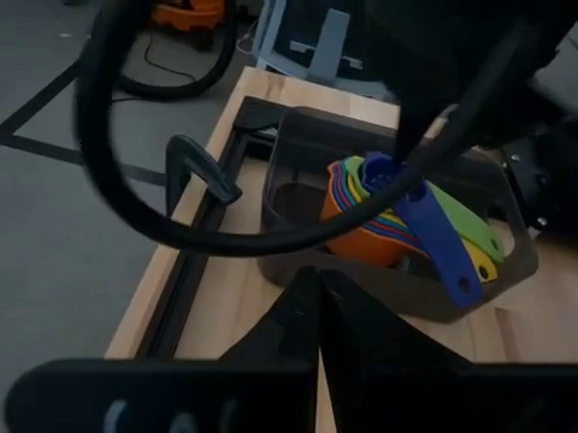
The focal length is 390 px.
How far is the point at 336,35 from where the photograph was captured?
143.7 cm

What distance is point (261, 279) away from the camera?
306mm

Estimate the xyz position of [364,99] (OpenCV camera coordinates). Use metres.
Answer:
(0.104, -0.162, 0.540)

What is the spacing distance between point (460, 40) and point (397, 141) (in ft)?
0.41

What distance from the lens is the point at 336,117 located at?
36.1 cm

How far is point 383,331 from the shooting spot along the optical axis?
68 millimetres

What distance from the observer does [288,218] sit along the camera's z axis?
356mm

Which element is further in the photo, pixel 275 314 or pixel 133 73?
pixel 133 73

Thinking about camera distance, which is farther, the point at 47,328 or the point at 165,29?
the point at 165,29

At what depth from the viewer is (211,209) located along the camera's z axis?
327 mm

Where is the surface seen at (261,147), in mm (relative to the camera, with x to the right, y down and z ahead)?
(-28, -70, 397)

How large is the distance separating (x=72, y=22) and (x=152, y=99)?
87.6 centimetres

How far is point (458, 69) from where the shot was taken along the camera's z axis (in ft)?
0.50

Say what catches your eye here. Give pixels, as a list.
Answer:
- basket [298,229]

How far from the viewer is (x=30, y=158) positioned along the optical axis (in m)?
1.38

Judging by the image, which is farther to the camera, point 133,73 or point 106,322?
point 133,73

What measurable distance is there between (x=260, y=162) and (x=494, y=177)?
21.6 cm

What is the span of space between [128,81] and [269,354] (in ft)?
6.54
